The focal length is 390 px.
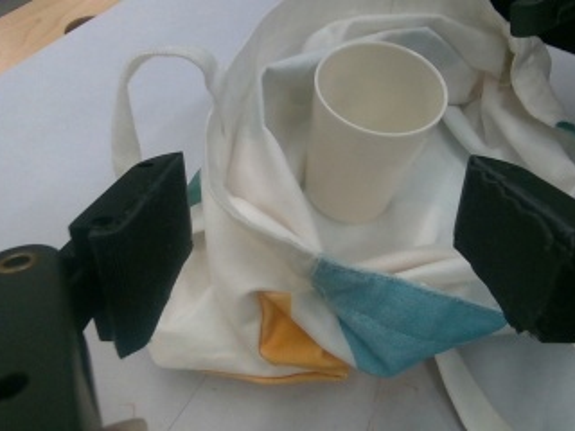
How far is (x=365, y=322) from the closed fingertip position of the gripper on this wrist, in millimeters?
80

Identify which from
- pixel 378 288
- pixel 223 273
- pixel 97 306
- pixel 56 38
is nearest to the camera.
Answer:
pixel 97 306

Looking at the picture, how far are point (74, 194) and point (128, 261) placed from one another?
0.233 m

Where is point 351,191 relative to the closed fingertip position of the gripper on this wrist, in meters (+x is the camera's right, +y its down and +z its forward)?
(0.032, -0.010, 0.134)

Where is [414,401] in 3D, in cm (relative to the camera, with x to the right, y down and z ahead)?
(7.1, 10.5, 21.6)

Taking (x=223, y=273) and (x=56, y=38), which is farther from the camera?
(x=56, y=38)

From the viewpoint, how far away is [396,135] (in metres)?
0.195

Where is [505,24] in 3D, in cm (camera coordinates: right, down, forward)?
(15.1, -13.3, 26.4)

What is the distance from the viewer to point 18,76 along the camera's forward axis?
339mm

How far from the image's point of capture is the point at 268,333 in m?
0.187

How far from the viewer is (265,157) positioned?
0.715 feet

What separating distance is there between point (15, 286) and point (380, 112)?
23.0 centimetres

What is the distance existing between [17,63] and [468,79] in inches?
15.11

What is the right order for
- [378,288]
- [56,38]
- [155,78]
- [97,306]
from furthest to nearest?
[56,38] > [155,78] > [378,288] > [97,306]

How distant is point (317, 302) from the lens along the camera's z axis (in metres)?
0.174

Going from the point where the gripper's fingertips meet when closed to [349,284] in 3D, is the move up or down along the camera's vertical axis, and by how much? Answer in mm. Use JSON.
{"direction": "down", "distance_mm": 33}

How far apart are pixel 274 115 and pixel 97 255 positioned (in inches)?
7.28

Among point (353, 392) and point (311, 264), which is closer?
point (311, 264)

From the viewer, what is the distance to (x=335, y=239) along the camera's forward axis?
26.4cm

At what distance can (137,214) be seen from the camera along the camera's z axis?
0.268 ft

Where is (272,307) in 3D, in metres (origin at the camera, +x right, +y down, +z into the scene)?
(-0.007, 0.044, 0.184)

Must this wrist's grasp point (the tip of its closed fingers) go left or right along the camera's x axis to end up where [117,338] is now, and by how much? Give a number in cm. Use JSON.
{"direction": "left", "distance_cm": 4.3}

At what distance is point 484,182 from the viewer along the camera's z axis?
9.4cm

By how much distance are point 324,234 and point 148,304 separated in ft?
0.614

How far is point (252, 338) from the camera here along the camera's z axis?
0.619ft

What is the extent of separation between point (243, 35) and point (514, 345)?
1.144ft
